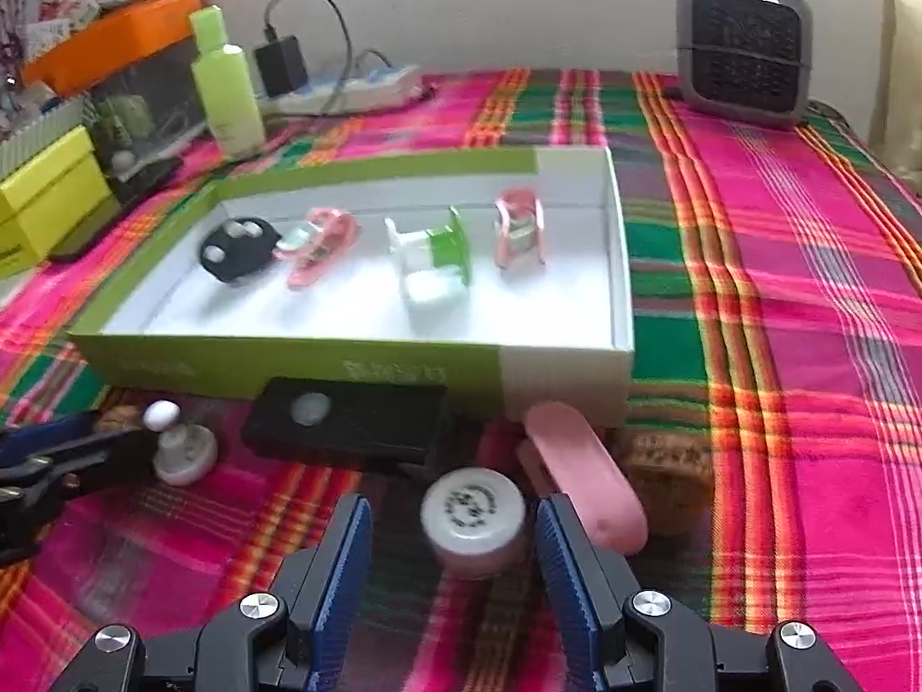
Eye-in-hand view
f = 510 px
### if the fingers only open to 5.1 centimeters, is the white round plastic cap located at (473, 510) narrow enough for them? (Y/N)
Y

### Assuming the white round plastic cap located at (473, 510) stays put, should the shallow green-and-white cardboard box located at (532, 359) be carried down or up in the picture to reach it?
down

